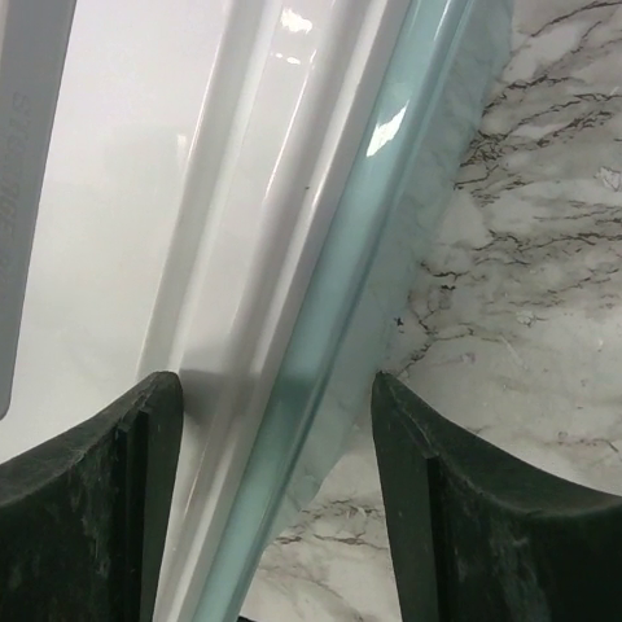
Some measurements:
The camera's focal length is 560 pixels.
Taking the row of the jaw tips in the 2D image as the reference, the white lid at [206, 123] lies above it.
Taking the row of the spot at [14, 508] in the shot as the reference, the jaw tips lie above it.
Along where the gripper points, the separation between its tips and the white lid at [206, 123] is 0.04 metres.
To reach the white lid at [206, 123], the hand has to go left.
